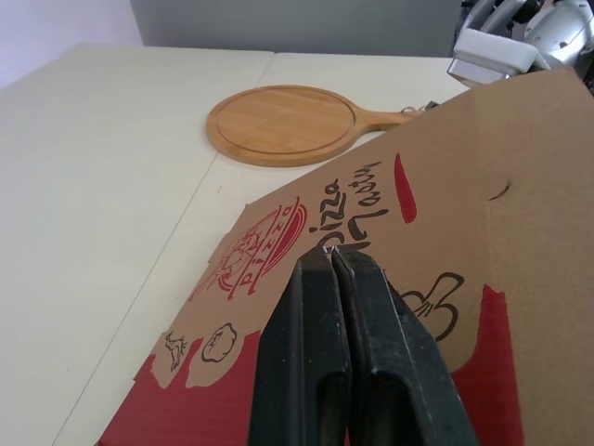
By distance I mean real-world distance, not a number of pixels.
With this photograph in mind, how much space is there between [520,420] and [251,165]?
38.7cm

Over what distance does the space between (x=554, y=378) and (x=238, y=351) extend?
0.109 meters

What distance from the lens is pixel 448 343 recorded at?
0.085 meters

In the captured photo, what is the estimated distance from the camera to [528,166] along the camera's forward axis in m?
0.115

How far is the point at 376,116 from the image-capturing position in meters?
0.486

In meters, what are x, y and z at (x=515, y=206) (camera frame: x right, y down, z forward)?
(0.064, -0.005, 0.106)

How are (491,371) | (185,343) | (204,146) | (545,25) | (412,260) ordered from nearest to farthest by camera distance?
(491,371) → (412,260) → (185,343) → (545,25) → (204,146)

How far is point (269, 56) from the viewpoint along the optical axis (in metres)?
0.698

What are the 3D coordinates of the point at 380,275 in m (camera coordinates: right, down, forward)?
(0.017, 0.011, 0.075)

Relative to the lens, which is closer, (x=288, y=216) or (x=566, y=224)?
(x=566, y=224)

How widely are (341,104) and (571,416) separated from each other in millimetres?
496

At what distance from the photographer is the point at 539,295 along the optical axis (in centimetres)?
8.4

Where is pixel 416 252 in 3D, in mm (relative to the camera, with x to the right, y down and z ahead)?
(37, 9, 114)

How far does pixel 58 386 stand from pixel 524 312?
285 mm

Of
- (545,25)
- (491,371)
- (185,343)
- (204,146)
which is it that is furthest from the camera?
(204,146)

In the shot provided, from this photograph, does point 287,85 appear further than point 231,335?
Yes

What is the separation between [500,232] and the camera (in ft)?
0.331

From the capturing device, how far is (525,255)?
0.305 ft

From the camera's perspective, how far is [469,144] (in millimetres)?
139

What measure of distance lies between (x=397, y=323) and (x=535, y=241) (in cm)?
5.6

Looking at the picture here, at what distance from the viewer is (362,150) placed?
0.198m
